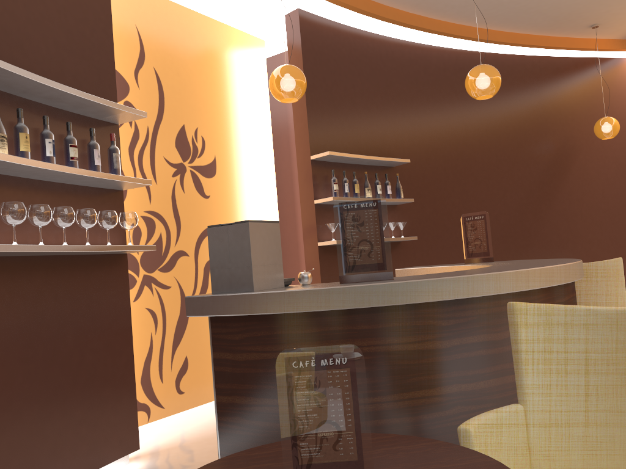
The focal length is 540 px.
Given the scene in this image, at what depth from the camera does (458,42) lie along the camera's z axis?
6.95 m

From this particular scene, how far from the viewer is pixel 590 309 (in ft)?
5.95

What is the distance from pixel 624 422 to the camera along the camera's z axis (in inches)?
67.5

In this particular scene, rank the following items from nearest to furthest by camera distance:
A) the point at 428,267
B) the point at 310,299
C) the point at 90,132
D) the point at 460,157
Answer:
the point at 310,299
the point at 90,132
the point at 428,267
the point at 460,157

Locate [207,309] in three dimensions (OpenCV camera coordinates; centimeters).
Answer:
(-50, 36, 255)

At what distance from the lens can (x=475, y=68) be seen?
4.58 metres

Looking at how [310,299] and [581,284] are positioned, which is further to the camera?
[581,284]

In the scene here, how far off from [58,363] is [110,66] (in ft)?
6.34

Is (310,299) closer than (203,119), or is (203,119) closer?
(310,299)

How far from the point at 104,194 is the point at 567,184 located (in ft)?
20.6

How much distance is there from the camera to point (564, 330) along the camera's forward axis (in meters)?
1.84

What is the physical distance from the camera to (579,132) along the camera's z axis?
24.8ft

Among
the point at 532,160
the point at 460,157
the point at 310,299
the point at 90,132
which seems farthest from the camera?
the point at 532,160

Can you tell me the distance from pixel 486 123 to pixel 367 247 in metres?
5.12

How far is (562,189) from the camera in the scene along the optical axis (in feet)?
24.3

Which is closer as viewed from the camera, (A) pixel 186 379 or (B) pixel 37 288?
(B) pixel 37 288

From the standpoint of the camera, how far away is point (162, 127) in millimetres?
4914

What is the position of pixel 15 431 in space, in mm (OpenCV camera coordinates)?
(-1490, 988, 2716)

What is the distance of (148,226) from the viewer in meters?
4.68

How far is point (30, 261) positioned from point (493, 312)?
2389 millimetres

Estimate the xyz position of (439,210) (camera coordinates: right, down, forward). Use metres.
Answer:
(1.54, -0.29, 6.60)

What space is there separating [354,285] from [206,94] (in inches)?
144

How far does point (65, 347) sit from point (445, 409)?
2.11m
